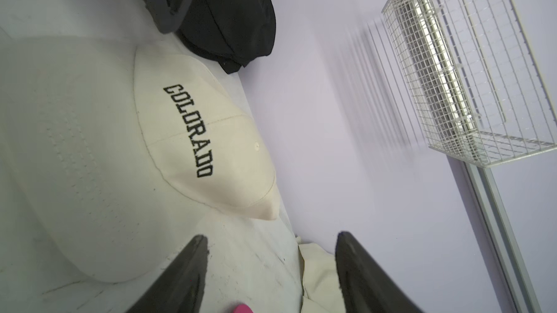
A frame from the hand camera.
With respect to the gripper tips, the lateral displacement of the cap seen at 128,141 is 0.122 m to the left.
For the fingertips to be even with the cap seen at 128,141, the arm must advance 0.089 m.
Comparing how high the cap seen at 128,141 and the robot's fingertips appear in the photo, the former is higher.
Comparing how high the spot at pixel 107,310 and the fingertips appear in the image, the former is lower.
